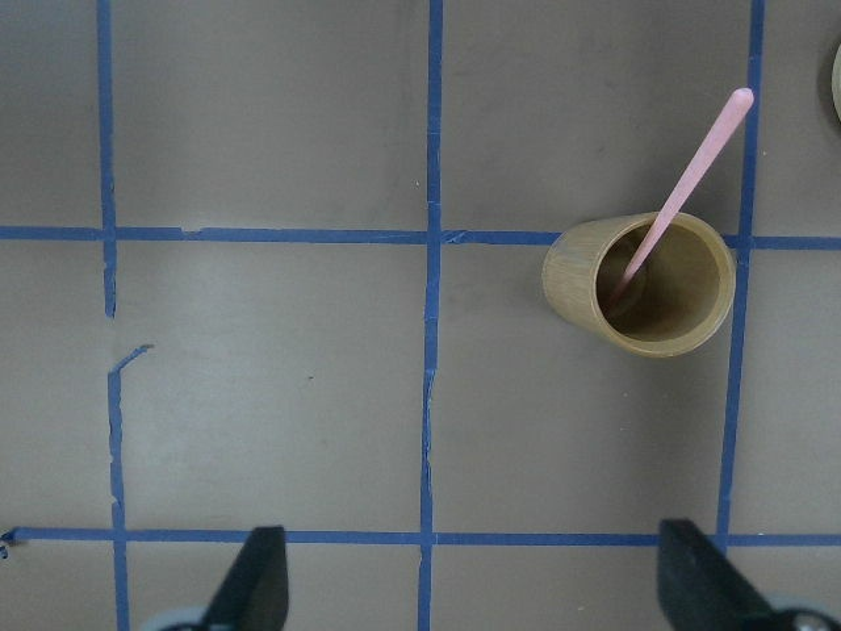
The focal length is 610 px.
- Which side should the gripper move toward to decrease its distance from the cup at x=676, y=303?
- Right.
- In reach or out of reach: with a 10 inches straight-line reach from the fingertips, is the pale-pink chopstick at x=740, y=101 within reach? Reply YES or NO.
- YES.
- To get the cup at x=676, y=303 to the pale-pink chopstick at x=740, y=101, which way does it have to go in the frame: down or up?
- Up.
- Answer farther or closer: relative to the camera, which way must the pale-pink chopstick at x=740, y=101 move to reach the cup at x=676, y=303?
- Farther.
